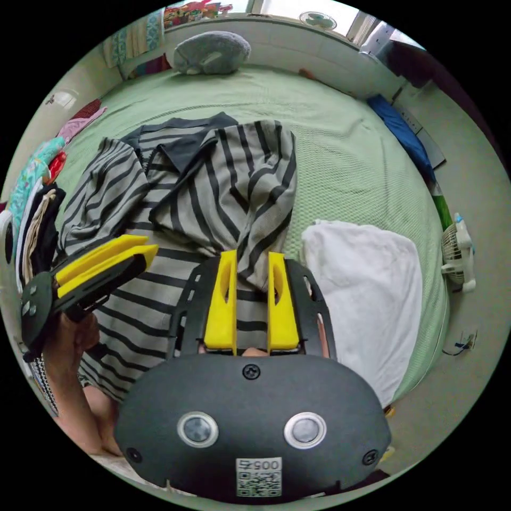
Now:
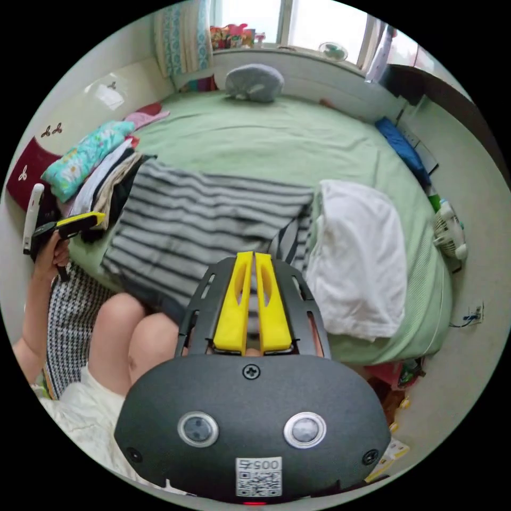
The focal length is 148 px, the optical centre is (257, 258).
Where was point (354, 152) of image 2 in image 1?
[353, 140]
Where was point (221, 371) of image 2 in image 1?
on the gripper
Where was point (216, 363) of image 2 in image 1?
on the gripper
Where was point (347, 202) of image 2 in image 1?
[360, 298]
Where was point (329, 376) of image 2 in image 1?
on the gripper
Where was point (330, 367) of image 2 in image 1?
on the gripper
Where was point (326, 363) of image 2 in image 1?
on the gripper
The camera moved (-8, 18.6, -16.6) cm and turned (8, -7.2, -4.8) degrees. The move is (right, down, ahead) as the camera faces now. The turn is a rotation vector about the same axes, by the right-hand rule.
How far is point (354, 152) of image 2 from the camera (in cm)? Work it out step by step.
Same point in image 1: (353, 140)
Lens distortion: too large to triangulate
Depth ≈ 45.0 cm
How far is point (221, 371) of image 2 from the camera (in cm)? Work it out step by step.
Same point in image 1: it moves with the camera, so can't triangulate
Depth ≈ 4.4 cm
